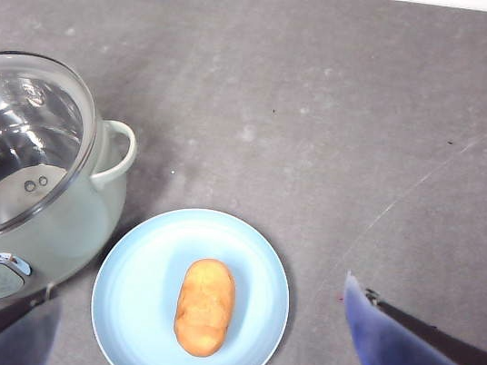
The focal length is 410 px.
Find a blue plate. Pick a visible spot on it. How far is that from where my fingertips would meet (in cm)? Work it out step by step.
Where the fingertips would meet: at (205, 295), depth ≈ 13.4 cm
Blue plate: at (137, 286), depth ≈ 44.3 cm
Ahead = object depth - fingertip depth = 44.3 - 13.4 = 30.9 cm
Right of the fingertips ≈ -7.4 cm
Down from the fingertips ≈ 5.0 cm
Distance = sqrt(ahead^2 + right^2 + down^2) = sqrt(30.9^2 + (-7.4)^2 + 5.0^2) = 32.2 cm
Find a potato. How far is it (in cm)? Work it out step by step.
Location: (205, 303)
Opposite edges: (193, 354), (216, 260)
Size in pixels = sqrt((216 - 193)^2 + (354 - 260)^2) = 97 px
Actual size ≈ 8.9 cm
Distance from the camera = focal length * actual size / size in pixels = 410 * 8.9 / 97 = 37.6 cm
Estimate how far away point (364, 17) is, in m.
0.65
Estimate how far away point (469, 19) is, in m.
0.63
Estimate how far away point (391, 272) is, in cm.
43.8
